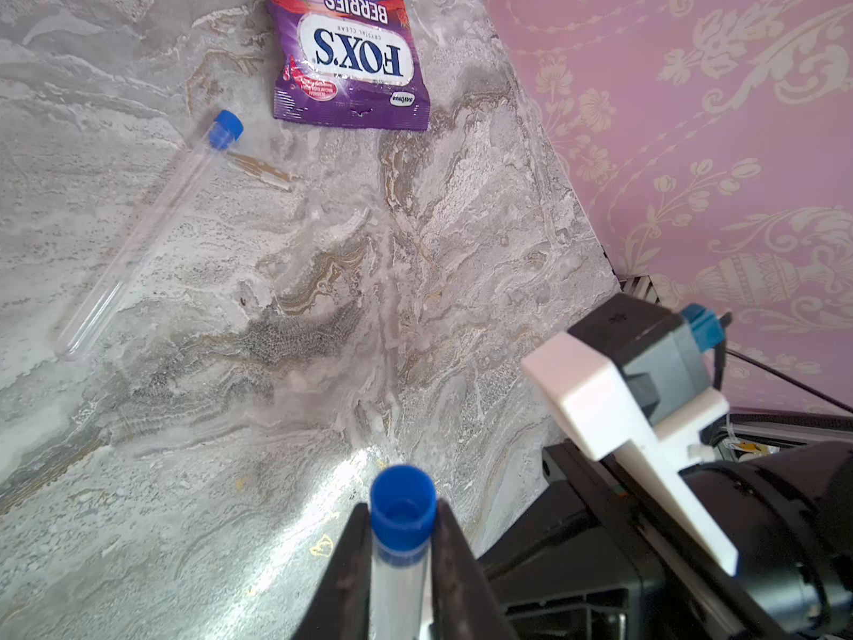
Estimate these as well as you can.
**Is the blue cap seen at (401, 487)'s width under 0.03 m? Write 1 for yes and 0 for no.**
1

